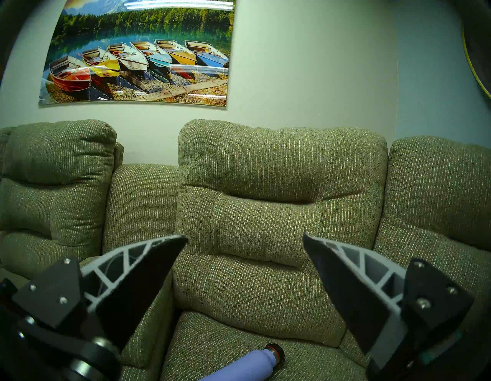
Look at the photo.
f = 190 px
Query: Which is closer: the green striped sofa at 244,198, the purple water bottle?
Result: The purple water bottle
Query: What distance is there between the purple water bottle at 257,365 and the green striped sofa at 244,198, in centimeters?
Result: 45.4 centimetres
